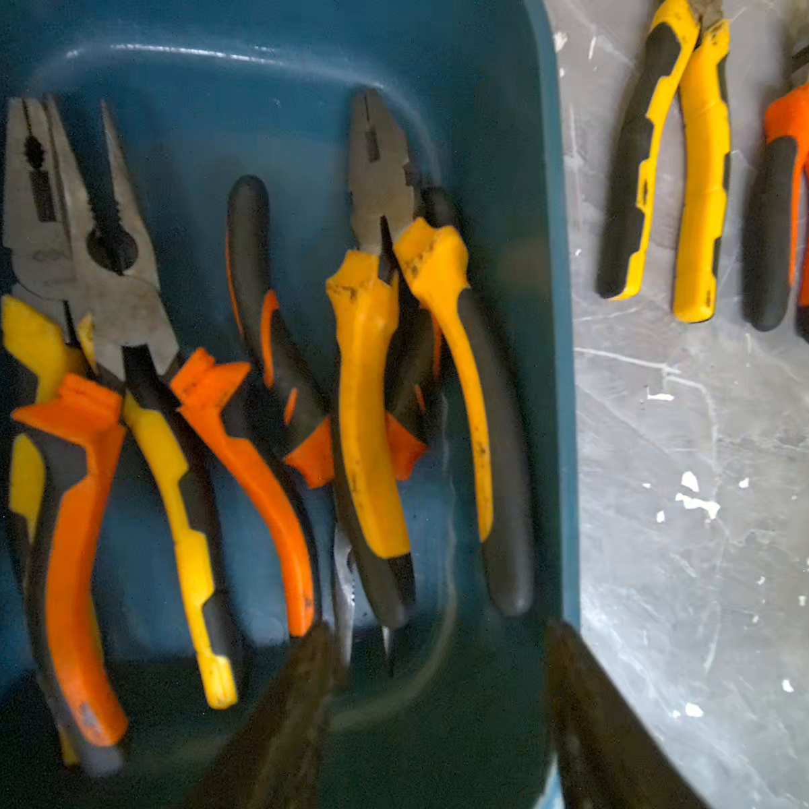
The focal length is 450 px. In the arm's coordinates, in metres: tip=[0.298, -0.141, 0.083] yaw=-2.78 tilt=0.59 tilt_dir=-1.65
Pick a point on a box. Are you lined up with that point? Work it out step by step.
Box: pixel (557, 350)
Spot straight below the gripper: (401, 585)
Error right in the picture ≈ 0.036 m
Error up in the picture ≈ 0.061 m
Picture right, in the arm's axes = (cos(yaw), sin(yaw)) = (cos(-2.78), sin(-2.78)) = (-0.935, -0.354)
Picture up, in the arm's axes = (-sin(yaw), cos(yaw)) = (0.354, -0.935)
Move = error right · picture right + error up · picture up = 0.036 · (-0.935, -0.354) + 0.061 · (0.354, -0.935) = (-0.012, -0.070) m
New position = tip + move = (0.298, -0.141) + (-0.012, -0.070) = (0.286, -0.211) m
Length of the move = √((-0.012)² + (-0.070)²) = 0.071 m
Lined up (within 0.02 m)? 0.071 ≥ 0.02, so no
